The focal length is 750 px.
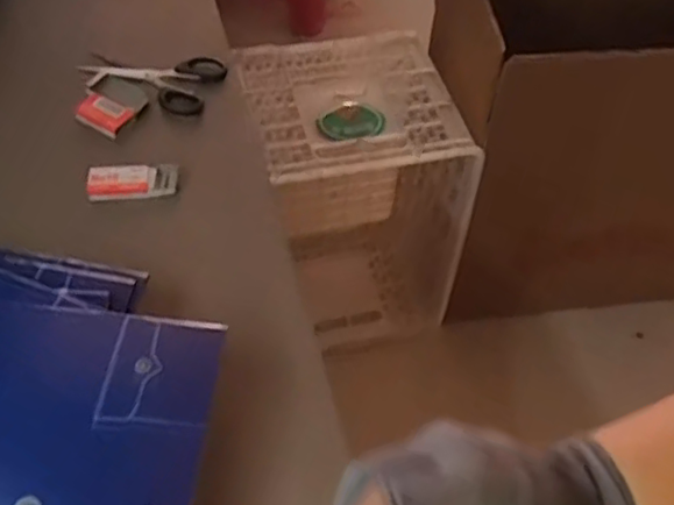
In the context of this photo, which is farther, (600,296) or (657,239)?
(600,296)

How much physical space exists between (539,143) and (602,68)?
0.147 metres

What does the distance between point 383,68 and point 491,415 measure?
25.08 inches

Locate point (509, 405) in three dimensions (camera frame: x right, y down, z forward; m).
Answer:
(0.311, 0.276, 1.338)

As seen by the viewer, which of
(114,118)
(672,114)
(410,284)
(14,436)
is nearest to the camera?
(14,436)

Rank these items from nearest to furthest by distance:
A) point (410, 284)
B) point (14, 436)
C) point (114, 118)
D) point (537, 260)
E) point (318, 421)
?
point (14, 436) < point (318, 421) < point (114, 118) < point (537, 260) < point (410, 284)

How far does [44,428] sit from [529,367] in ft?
3.379

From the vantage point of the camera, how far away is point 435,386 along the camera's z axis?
4.428ft

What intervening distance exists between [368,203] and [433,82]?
41.7cm

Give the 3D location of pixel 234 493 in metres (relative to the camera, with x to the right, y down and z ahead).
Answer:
(-0.074, 0.174, 0.544)

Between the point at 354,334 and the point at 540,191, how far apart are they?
1.527 feet

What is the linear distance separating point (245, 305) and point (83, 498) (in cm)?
20.6

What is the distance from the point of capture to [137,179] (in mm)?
681

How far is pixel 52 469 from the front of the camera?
469mm

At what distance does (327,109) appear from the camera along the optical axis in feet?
3.725

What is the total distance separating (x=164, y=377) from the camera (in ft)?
1.666

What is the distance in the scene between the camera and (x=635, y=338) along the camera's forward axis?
1540mm

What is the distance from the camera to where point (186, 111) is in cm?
75.8

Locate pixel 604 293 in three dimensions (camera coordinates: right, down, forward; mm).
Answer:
(497, 77, 1368)

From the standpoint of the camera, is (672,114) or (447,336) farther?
(447,336)

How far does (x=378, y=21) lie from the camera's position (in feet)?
6.670

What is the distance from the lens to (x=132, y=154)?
2.345 ft

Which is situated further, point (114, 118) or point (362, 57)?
point (362, 57)
